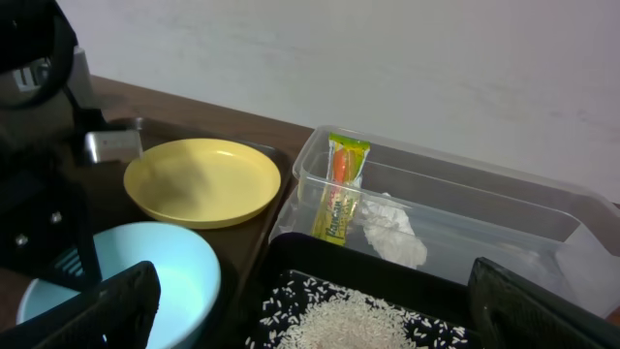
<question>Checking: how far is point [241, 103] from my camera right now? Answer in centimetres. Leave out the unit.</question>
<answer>62.7</answer>
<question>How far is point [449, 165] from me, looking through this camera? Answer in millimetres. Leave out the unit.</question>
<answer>388</answer>
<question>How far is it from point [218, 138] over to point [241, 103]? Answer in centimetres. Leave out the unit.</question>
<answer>14.2</answer>
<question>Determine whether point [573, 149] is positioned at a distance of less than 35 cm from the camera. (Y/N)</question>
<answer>N</answer>
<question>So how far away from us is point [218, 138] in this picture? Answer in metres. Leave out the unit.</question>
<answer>0.512</answer>
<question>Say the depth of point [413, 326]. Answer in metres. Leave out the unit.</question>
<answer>0.272</answer>
